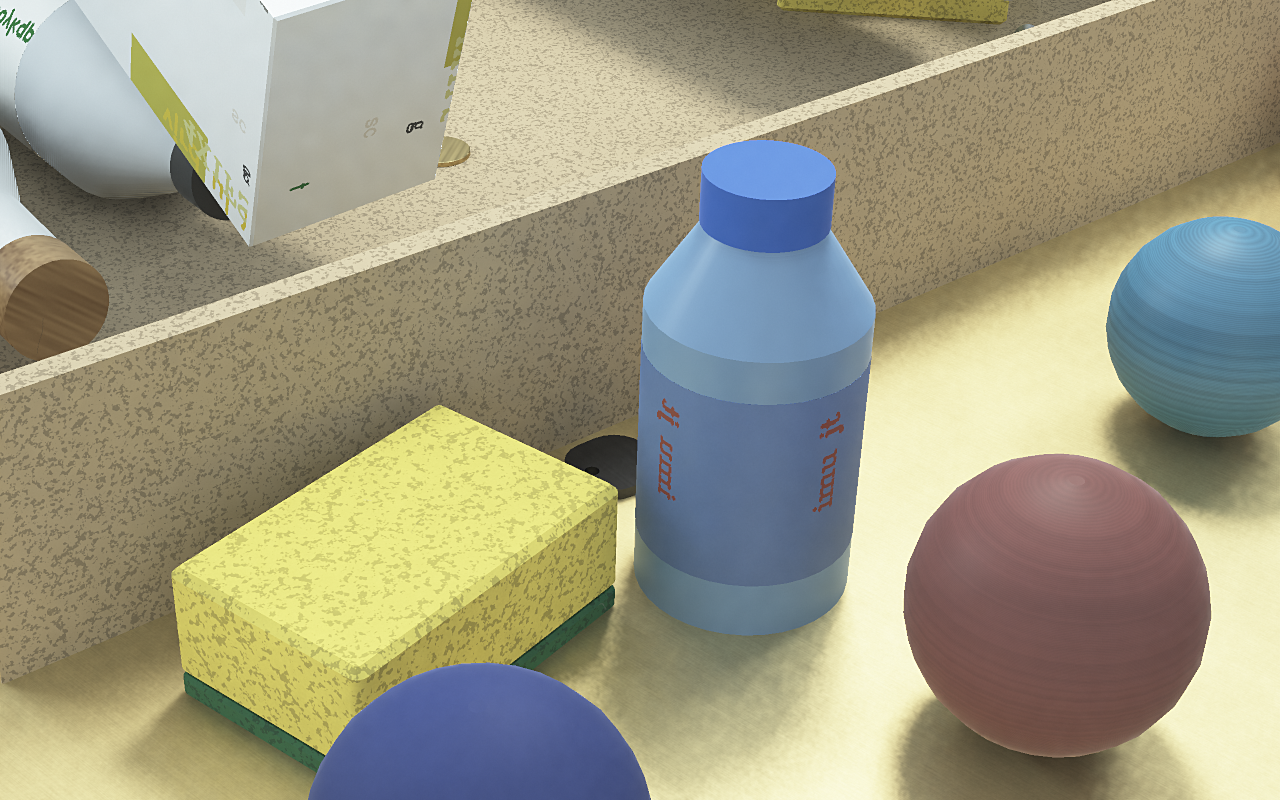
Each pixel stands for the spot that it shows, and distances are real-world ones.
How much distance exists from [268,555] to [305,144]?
5.78 inches

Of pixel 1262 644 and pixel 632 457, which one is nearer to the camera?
pixel 1262 644

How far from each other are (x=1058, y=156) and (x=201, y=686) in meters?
0.331

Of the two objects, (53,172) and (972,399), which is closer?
(972,399)

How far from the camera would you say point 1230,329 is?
0.534m

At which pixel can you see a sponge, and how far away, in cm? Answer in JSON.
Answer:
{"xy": [394, 579], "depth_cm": 44.9}

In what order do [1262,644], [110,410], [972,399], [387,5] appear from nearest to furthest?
[110,410], [1262,644], [387,5], [972,399]

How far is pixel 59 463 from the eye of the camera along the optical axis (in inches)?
17.84

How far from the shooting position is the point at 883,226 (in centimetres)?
60.8

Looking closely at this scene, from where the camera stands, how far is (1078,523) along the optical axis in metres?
0.426

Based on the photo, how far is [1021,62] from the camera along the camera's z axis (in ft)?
2.023

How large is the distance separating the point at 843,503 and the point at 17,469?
189 millimetres

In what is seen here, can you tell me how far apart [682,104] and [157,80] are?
21.8 cm

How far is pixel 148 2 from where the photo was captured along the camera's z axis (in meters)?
0.573

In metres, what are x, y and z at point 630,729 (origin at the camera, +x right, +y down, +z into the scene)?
(-0.002, 0.075, 0.464)

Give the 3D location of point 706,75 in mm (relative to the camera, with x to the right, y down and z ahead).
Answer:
(25, -122, 765)

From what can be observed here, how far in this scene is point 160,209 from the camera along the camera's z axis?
66.2cm

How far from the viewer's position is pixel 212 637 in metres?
0.450

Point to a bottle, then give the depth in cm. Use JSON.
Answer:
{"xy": [752, 400], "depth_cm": 45.7}
